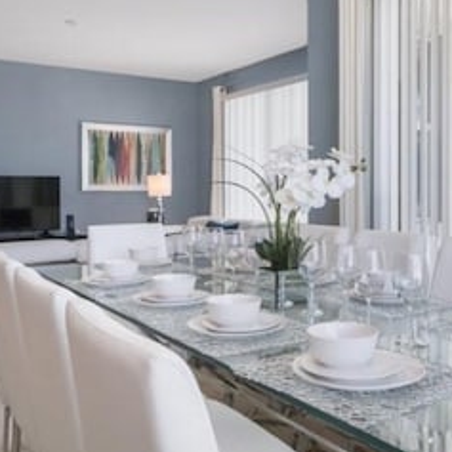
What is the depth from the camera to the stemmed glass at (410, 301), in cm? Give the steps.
Edge pixels: (408, 252), (415, 348)
Actual span across the view: about 26.4 cm
Apparent span = sqrt((415 - 408)^2 + (348 - 252)^2) = 96 px
Focal length: about 590 px
Distance = focal length * actual span / apparent span = 590 * 26.4 / 96 = 162.2 cm
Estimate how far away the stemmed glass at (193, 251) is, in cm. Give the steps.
Edge pixels: (192, 223), (195, 273)
Actual span across the view: about 22.4 cm
Apparent span = sqrt((195 - 192)^2 + (273 - 223)^2) = 50 px
Distance = focal length * actual span / apparent span = 590 * 22.4 / 50 = 264.3 cm
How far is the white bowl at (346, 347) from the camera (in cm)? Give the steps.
Edge pixels: (306, 342), (377, 342)
Actual span across the view: about 13.7 cm
Apparent span = 377 - 306 = 71 px
Distance = focal length * actual span / apparent span = 590 * 13.7 / 71 = 113.8 cm
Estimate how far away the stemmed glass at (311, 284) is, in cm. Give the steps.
Edge pixels: (312, 241), (310, 324)
Actual span across the view: about 25.1 cm
Apparent span = sqrt((312 - 310)^2 + (324 - 241)^2) = 83 px
Distance = focal length * actual span / apparent span = 590 * 25.1 / 83 = 178.4 cm
